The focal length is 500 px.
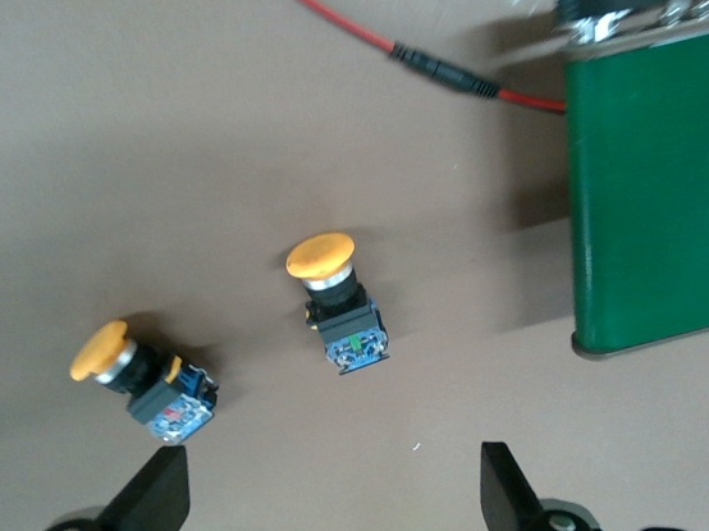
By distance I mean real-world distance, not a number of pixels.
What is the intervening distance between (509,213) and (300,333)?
0.148m

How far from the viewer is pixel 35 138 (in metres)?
0.250

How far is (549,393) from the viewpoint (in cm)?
35.6

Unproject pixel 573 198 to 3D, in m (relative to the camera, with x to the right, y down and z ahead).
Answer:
(0.104, -0.032, 0.231)

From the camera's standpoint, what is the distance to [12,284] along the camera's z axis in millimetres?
280

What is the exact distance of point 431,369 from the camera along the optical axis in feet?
1.099

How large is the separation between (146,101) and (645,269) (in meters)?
0.261

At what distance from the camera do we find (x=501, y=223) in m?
0.296

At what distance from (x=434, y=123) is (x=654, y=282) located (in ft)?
0.456

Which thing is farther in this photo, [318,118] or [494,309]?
[494,309]

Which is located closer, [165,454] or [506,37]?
[165,454]

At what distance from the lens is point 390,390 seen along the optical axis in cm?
33.9

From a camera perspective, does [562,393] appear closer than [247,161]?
No

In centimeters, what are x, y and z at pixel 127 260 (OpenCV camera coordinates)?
(-12.8, -0.3, 28.2)

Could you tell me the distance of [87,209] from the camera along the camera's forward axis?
267mm

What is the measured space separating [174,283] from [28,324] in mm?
88

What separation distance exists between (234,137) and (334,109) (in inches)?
2.13

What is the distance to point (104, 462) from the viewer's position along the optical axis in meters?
0.337

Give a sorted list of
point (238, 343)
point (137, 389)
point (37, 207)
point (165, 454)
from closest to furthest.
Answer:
point (165, 454) → point (37, 207) → point (137, 389) → point (238, 343)

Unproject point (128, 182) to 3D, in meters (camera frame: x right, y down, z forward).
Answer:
(-0.119, -0.044, 0.264)

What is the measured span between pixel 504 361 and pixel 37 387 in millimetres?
301

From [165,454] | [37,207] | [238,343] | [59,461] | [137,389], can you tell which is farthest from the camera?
[59,461]

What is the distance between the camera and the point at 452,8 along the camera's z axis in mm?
246
